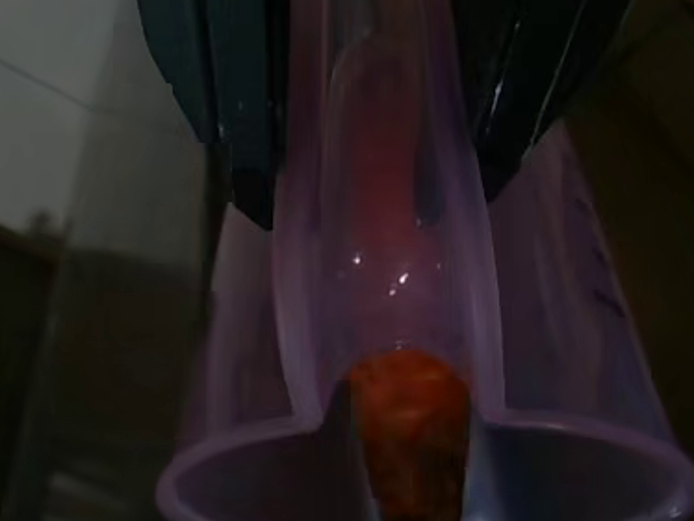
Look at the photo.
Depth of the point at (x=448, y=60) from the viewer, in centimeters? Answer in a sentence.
The camera sees the point at (x=448, y=60) at a depth of 9 cm.
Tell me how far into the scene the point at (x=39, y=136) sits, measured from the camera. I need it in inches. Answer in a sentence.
The distance between the lens and the point at (x=39, y=136) is 34 in.
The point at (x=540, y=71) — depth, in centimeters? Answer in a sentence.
The estimated depth of the point at (x=540, y=71) from the camera is 8 cm.
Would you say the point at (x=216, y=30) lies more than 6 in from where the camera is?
No
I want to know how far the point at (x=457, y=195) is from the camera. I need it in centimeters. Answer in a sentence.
In this image, the depth of the point at (x=457, y=195) is roughly 8 cm.
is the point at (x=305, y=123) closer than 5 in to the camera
Yes
